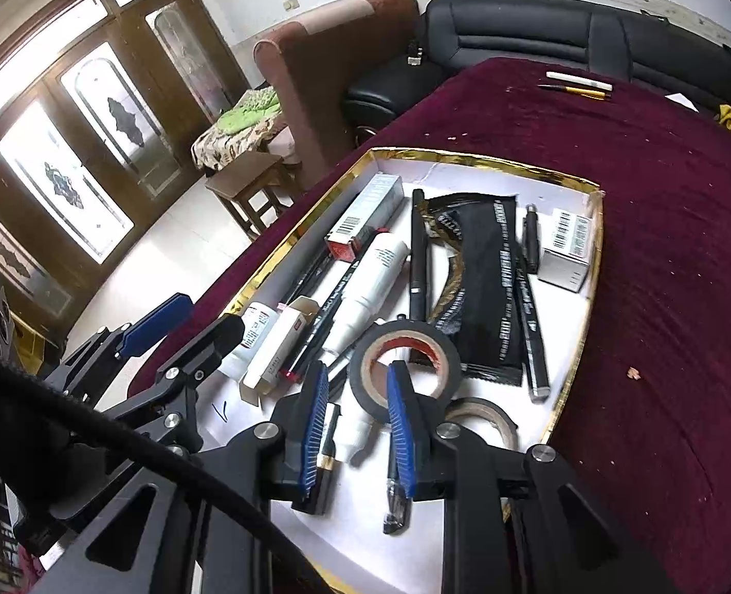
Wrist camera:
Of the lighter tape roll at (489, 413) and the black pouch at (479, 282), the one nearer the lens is the lighter tape roll.
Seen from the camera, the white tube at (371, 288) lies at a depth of 21.9 centimetres.
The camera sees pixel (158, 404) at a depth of 11.2 centimetres.
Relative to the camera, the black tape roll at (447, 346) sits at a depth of 17.0 centimetres.
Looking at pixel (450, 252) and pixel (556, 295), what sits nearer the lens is pixel (556, 295).
